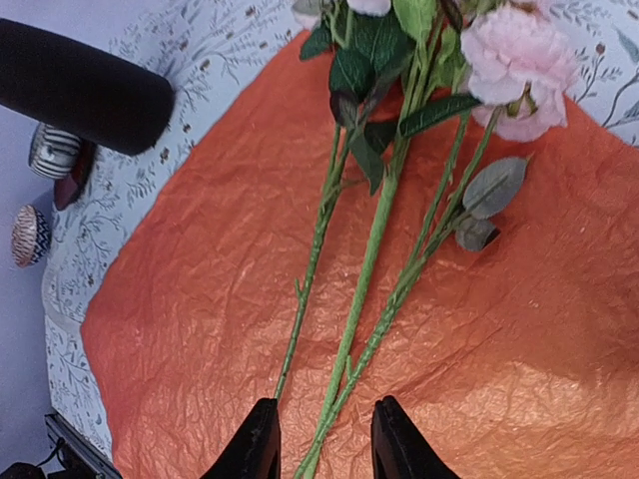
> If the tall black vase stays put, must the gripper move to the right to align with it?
no
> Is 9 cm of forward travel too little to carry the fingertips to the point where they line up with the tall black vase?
yes
